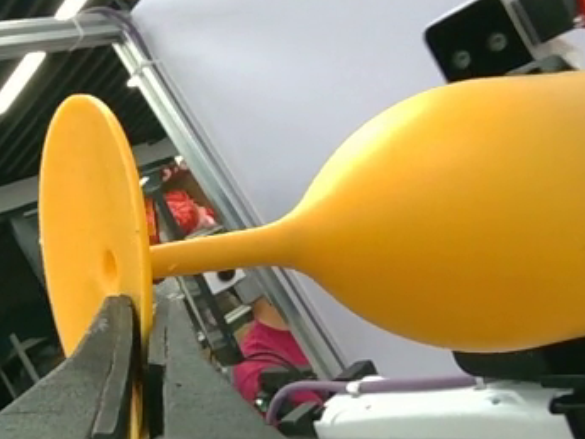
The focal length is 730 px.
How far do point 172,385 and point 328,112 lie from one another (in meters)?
0.737

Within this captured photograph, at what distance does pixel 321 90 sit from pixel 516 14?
48.3cm

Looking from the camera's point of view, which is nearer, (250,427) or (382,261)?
(250,427)

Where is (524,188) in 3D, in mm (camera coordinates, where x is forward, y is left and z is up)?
(175, -52, 7)

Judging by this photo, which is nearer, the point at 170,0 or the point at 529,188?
the point at 529,188

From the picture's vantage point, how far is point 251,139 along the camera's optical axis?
0.880m

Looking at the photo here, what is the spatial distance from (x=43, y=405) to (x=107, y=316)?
0.041 metres

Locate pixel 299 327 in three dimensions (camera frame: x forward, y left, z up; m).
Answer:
(0.889, -0.005, -0.130)

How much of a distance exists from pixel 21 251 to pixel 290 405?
445.8cm

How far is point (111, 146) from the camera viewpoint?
0.144 meters

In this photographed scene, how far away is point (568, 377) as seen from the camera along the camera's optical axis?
379 mm

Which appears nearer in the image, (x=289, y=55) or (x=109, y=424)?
(x=109, y=424)

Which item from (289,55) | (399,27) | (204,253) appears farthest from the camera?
(289,55)

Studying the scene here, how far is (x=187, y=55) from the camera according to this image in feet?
2.938

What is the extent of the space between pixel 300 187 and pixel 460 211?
693 millimetres

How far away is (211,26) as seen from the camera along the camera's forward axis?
0.865 m

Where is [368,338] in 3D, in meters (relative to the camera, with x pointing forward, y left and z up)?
(0.866, -0.084, -0.137)

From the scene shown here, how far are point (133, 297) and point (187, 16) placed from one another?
797mm

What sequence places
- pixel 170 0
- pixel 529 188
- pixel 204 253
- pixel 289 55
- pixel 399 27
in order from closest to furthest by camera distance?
pixel 204 253, pixel 529 188, pixel 399 27, pixel 289 55, pixel 170 0

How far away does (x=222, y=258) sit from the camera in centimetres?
15.6

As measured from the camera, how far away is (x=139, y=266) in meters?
0.130

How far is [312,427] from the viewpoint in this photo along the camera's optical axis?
51.1cm

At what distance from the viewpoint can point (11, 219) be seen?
4524 mm
